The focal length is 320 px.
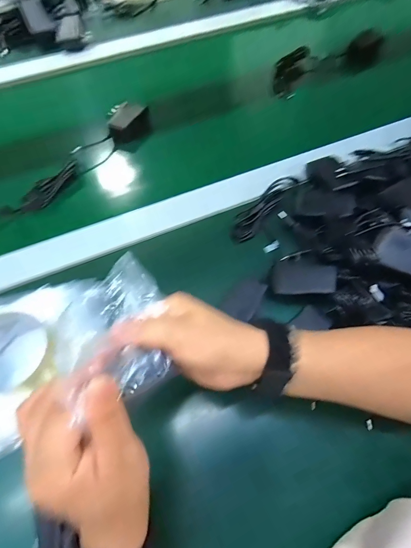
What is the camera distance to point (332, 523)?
0.317m

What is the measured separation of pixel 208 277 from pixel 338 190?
0.210 m

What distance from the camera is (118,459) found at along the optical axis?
18.7cm

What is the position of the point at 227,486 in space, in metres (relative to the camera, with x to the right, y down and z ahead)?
(0.024, 0.233, 0.347)

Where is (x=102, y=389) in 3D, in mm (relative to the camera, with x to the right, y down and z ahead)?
(-60, 68, 186)

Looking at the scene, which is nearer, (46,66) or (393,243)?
(393,243)

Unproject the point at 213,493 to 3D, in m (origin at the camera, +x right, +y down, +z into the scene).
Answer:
(0.009, 0.238, 0.343)

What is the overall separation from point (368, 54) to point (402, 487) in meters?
0.793

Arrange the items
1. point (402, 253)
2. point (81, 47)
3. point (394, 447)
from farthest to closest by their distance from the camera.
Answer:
point (81, 47)
point (402, 253)
point (394, 447)

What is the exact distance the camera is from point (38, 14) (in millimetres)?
628

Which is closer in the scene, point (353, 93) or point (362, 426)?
point (362, 426)

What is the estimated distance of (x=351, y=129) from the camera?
0.812 m

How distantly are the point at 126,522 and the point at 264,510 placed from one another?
204 millimetres

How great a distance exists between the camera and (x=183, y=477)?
1.137 feet

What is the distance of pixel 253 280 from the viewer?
0.391m

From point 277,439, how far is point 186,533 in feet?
0.432

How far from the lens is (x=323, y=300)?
0.350 meters

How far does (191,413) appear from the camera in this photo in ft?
1.229

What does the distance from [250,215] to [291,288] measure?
0.119m

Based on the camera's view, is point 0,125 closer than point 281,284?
No

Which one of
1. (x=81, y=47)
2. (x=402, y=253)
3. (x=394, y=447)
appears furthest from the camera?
(x=81, y=47)

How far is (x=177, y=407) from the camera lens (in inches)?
14.72

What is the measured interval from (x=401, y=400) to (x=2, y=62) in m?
0.890
